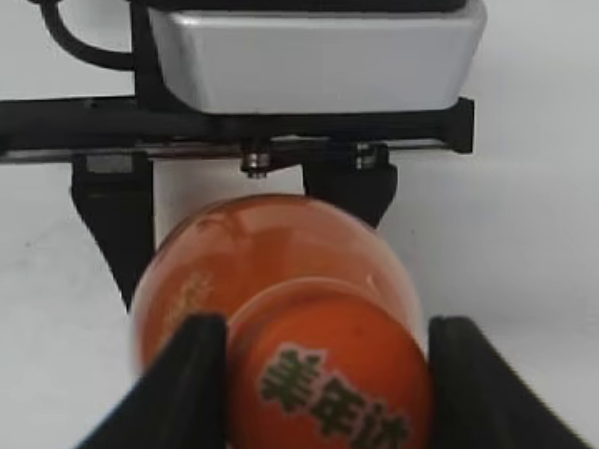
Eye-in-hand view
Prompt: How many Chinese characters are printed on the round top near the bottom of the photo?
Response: There are three characters.

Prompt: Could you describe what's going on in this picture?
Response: An orange bottle with a round orange top is seen from above, between dark gripper fingers at the bottom of the view. Behind it is some black equipment with a silver box-like part, all against a plain whitish surface.

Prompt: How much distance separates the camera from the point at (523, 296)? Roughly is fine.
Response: 0.41 m.

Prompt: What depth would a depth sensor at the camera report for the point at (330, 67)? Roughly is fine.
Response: 0.21 m.

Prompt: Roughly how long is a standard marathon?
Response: About 42 kilometres.

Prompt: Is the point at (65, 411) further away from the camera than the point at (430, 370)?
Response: Yep.

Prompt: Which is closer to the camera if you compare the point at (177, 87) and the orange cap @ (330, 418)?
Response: The orange cap @ (330, 418).

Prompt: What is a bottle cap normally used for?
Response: It seals a bottle so the contents don't spill out.

